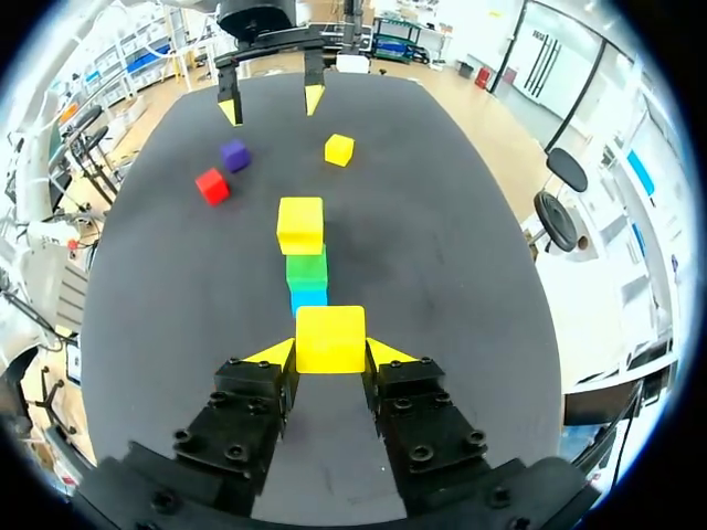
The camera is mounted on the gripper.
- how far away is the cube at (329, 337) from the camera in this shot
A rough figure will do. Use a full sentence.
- The estimated depth of the cube at (329, 337) from the camera is 10 centimetres.
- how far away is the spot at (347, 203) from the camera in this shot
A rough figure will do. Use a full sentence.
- The estimated depth of the spot at (347, 203) from the camera is 28 centimetres.
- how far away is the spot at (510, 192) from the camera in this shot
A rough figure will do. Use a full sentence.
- The estimated depth of the spot at (510, 192) from the camera is 150 centimetres.
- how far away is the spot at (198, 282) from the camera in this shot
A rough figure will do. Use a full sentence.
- The estimated depth of the spot at (198, 282) from the camera is 22 centimetres.
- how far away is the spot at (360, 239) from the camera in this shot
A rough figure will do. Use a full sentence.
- The estimated depth of the spot at (360, 239) from the camera is 26 centimetres.
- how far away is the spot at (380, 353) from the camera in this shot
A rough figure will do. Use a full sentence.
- The estimated depth of the spot at (380, 353) from the camera is 9 centimetres.
